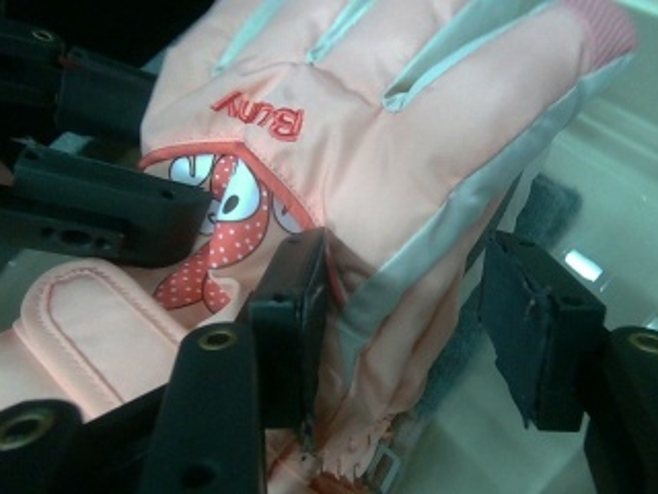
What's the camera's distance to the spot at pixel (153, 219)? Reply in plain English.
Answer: Roughly 9.5 cm from the viewpoint.
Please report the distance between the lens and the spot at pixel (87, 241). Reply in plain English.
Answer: I'd estimate 9.6 cm.
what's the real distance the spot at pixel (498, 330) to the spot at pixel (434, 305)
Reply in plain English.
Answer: Just about 1.5 cm.
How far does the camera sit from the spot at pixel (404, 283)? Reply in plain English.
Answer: It's about 9.1 cm away.
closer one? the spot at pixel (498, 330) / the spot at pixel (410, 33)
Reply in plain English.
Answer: The spot at pixel (498, 330) is nearer the lens.
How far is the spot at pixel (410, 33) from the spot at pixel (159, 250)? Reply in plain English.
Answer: Approximately 7.9 cm.
